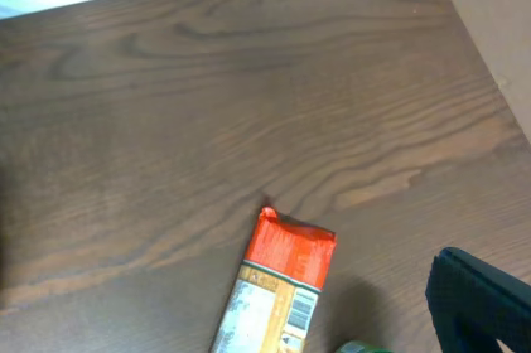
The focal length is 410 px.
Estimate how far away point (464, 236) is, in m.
0.475
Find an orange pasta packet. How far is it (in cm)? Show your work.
Pixel: (261, 335)
Edge pixels: (234, 284), (312, 310)
Apparent span = sqrt((312 - 234)^2 + (310 - 284)^2) = 82 px
Physical span ≈ 8.4 cm
Distance from the camera = focal length * physical span / apparent span = 410 * 8.4 / 82 = 42.0 cm
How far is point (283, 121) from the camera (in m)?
0.505
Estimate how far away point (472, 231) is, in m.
0.477
